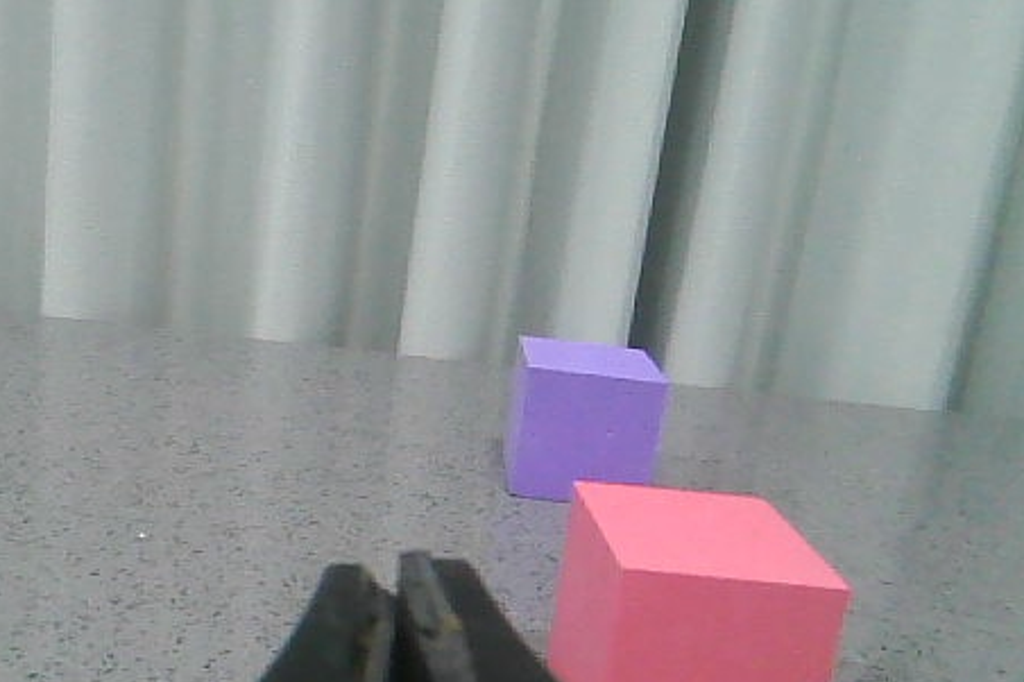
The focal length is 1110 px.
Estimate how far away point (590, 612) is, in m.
0.309
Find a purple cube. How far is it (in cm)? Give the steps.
Location: (585, 418)
Opposite edges: (511, 414), (660, 431)
Apparent size = √((660 − 511)² + (431 − 414)²) = 150 px
Physical size ≈ 6.4 cm
Depth = focal length × physical size ÷ apparent size = 1110 × 6.4 ÷ 150 = 47.4 cm
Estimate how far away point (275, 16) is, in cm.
68.2
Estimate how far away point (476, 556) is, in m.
0.427
